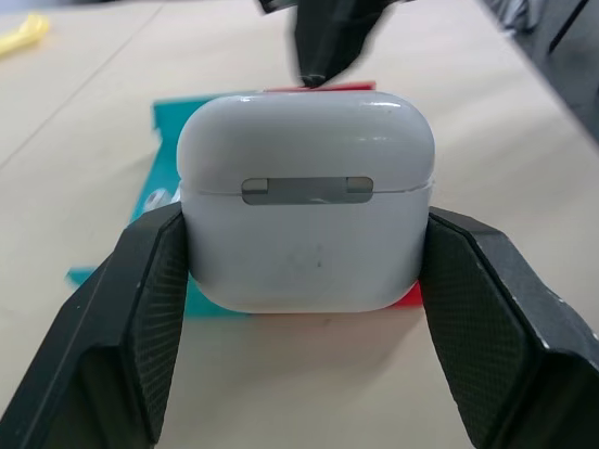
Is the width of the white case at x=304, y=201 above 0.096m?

no

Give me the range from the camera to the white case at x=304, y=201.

0.085m

